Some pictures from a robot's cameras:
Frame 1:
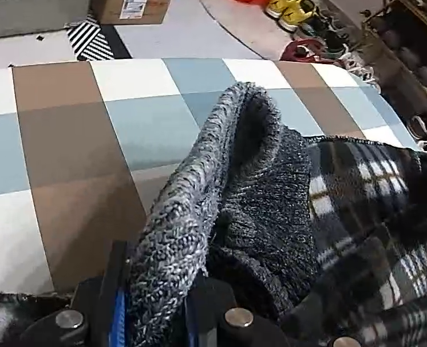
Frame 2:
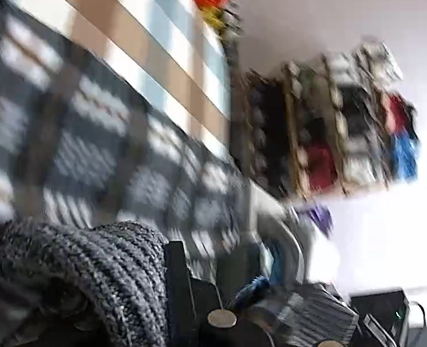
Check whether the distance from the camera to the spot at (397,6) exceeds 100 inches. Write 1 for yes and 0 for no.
0
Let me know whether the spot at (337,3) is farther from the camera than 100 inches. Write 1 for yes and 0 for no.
0
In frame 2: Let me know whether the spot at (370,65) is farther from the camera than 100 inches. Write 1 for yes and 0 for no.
0
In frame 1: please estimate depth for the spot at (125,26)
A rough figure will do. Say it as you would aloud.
Forty-one inches
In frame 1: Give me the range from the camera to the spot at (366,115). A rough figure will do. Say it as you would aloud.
Sixteen inches
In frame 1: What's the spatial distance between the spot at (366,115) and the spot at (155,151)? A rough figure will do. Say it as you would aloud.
Eleven inches
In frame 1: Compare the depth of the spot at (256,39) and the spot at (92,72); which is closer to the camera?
The spot at (92,72)
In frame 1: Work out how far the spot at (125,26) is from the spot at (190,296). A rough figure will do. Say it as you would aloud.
Forty-three inches
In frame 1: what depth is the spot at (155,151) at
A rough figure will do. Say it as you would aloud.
Ten inches
